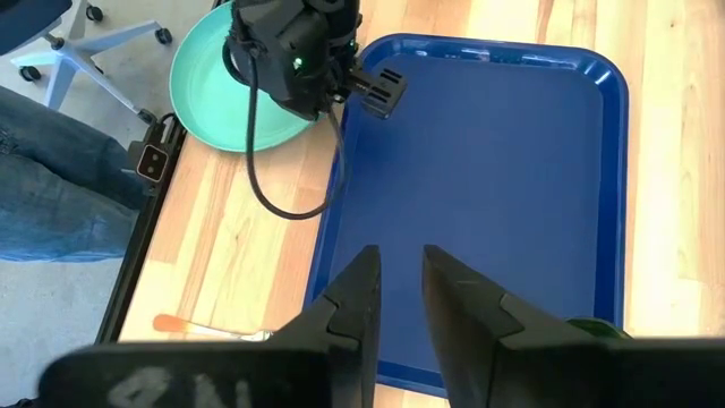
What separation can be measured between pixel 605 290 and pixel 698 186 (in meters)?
0.18

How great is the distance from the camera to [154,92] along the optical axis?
4.869ft

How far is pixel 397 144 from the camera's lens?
49.7 centimetres

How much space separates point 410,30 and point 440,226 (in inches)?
11.67

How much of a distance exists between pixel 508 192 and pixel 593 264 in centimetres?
12.9

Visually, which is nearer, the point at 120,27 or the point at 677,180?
the point at 677,180

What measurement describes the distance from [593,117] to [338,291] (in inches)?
20.38

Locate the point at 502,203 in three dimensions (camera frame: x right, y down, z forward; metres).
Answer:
(0.177, -0.001, 0.461)

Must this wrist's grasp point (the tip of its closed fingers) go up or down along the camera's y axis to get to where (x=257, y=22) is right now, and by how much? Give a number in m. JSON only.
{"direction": "up", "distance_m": 0.155}

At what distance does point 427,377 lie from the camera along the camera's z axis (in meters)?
0.41

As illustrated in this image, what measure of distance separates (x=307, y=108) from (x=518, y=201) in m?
0.28

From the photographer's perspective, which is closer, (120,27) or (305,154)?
(305,154)

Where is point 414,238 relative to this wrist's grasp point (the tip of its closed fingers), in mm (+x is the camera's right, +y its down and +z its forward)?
(55, 25, 355)

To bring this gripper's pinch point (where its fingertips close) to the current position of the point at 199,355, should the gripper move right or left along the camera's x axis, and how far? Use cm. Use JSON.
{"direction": "left", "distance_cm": 2.6}

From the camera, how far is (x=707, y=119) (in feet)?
1.49

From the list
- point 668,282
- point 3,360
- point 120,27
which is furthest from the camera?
point 120,27

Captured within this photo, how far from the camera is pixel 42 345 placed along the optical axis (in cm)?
128.0

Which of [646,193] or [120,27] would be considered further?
[120,27]

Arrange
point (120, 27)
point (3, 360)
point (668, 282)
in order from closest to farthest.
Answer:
point (668, 282), point (3, 360), point (120, 27)

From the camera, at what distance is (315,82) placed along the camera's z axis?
0.34m

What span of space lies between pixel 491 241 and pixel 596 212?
5.26 inches

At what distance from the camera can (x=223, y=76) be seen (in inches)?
21.79

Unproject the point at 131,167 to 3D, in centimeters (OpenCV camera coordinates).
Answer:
(-30.1, -4.8, 47.3)

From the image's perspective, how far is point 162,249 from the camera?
0.50 m

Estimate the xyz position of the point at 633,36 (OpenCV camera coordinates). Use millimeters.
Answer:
(372, -229, 493)

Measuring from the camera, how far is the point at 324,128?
51.8 centimetres

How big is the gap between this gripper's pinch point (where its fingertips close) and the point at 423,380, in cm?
35.6
